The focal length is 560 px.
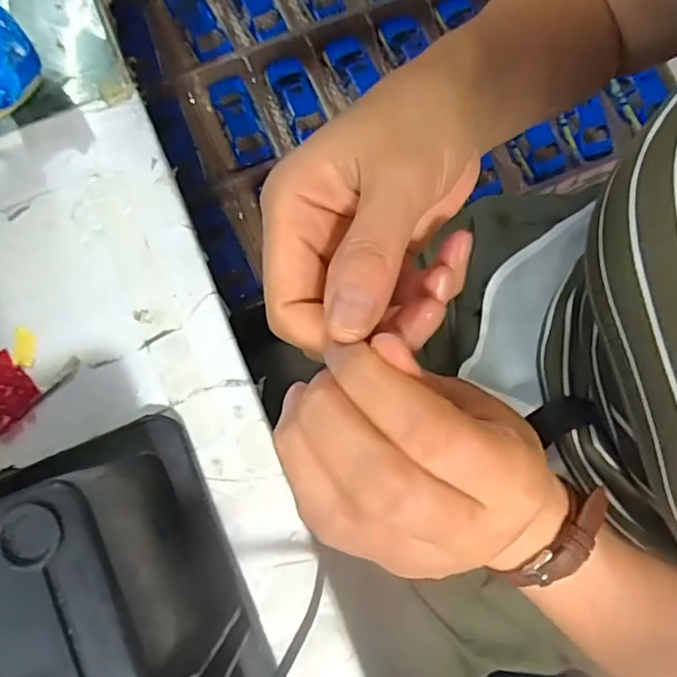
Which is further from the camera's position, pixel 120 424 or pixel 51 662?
pixel 120 424

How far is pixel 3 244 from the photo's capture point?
0.937 feet

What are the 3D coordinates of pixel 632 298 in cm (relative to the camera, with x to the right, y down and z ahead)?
(12.4, -1.7, 23.6)

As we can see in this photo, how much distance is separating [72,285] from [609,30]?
312mm

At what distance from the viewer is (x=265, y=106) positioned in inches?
28.39

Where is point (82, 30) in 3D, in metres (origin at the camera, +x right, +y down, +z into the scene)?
(-0.141, -0.170, 0.309)

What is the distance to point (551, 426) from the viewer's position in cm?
36.9

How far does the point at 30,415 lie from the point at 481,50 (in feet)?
0.850

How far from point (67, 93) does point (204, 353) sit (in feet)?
0.554

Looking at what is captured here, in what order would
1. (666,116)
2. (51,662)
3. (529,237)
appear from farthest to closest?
(529,237)
(666,116)
(51,662)

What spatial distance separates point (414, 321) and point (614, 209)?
0.134 m

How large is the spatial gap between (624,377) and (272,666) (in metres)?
0.203

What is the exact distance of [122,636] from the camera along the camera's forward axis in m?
0.173

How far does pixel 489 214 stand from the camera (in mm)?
466

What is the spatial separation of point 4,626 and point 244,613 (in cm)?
10.2

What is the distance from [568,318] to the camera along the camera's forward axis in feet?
1.285

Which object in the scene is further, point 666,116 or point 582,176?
point 582,176

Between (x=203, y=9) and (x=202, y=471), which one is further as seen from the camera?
(x=203, y=9)

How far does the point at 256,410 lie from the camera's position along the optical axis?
0.274 metres

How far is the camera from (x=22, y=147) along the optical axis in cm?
29.6

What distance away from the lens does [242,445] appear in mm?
271

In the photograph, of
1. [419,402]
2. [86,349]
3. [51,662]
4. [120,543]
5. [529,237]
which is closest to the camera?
[419,402]

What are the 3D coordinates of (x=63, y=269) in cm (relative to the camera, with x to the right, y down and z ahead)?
(-13.9, -3.5, 28.3)
